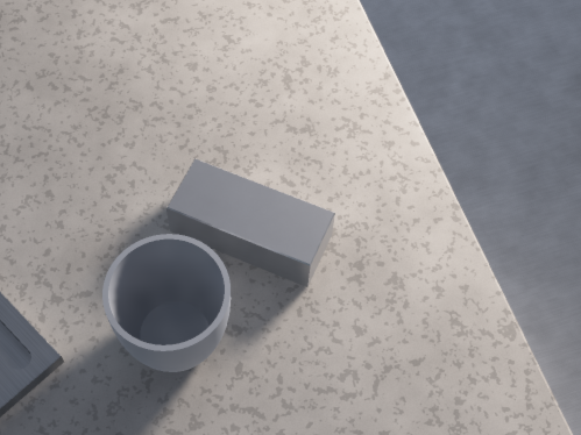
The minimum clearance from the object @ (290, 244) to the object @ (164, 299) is 30 millimeters.
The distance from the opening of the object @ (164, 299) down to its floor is 61 millimeters.
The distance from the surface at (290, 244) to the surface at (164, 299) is 82 millimeters.
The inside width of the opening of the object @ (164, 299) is 62 millimeters.
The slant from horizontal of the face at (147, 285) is 77°.
